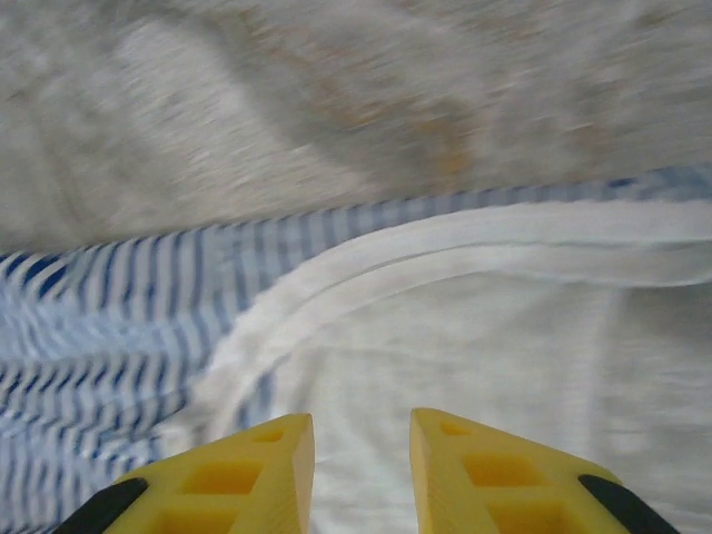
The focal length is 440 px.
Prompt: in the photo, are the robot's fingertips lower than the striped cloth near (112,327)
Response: Yes

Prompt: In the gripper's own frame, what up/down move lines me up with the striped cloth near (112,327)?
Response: 3.6 cm down

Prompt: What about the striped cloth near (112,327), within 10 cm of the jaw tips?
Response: No

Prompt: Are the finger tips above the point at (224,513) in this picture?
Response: Yes

